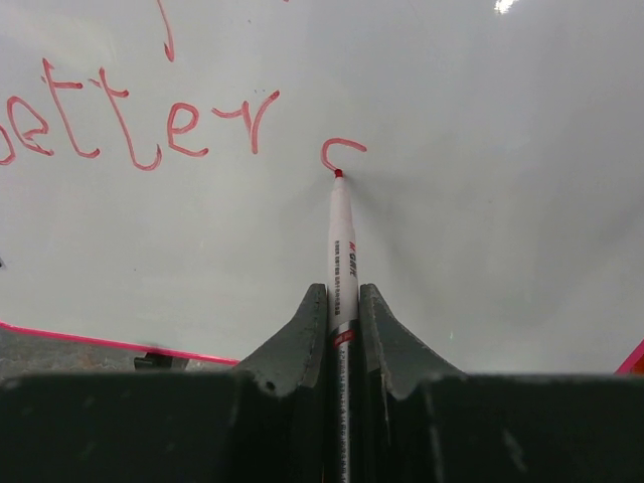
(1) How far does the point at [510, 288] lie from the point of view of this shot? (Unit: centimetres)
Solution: 20.8 centimetres from the camera.
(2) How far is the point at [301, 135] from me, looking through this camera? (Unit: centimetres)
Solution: 17.4 centimetres from the camera.
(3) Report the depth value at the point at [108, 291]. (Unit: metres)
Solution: Maybe 0.269 metres.
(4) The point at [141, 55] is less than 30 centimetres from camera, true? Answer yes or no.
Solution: yes
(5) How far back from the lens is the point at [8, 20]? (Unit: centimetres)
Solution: The camera is 16.6 centimetres from the point at [8, 20].
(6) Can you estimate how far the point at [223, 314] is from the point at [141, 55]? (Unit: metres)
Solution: 0.150 metres
